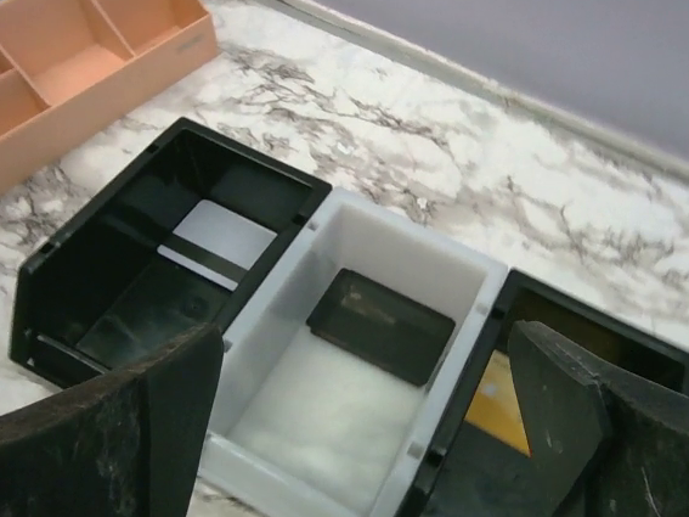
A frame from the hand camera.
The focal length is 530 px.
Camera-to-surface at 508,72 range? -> 514mm
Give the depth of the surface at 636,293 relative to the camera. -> 389mm
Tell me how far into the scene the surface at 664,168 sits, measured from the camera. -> 467mm
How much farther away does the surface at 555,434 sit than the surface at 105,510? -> 20mm
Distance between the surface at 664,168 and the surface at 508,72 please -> 175mm
